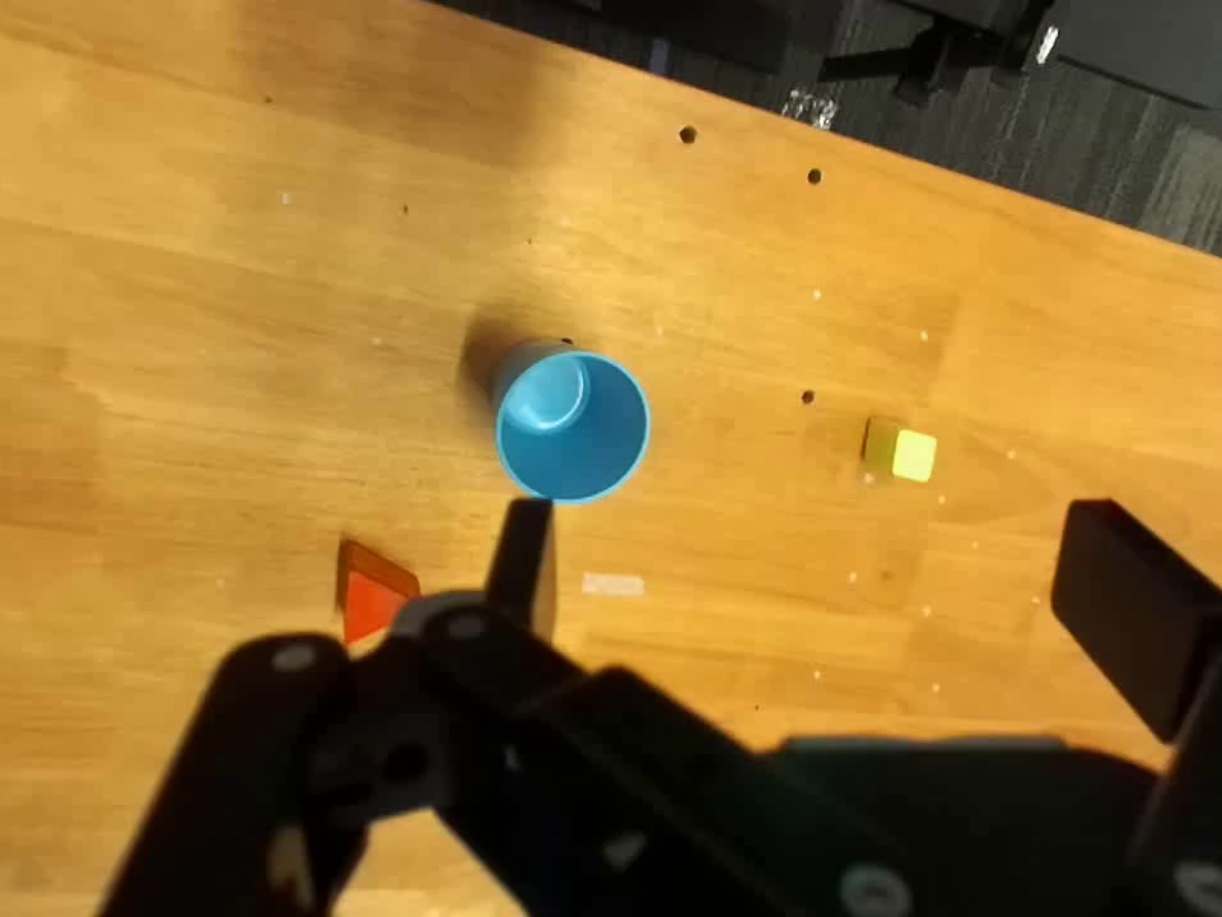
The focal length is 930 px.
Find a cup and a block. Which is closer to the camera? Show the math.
Cup: pixel (572, 405), depth ~ 53.7 cm
Block: pixel (900, 450), depth ~ 59.3 cm
Depths: 53.7 < 59.3
Closer: cup
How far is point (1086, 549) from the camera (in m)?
0.15
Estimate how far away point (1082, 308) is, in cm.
61.8
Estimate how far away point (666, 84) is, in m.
0.50
